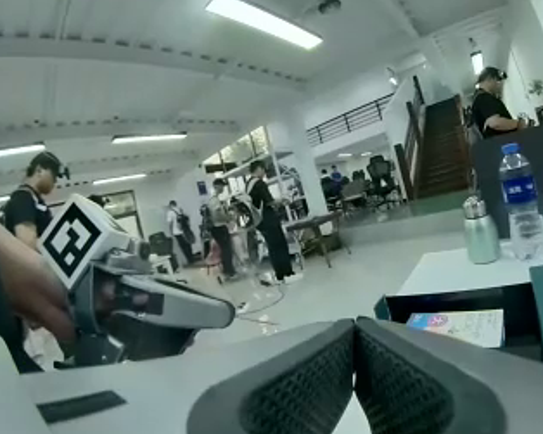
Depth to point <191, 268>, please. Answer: The depth is 461cm.
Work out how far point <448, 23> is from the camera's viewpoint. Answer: Around 219cm.
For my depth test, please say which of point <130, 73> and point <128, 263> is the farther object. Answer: The more distant is point <130, 73>.
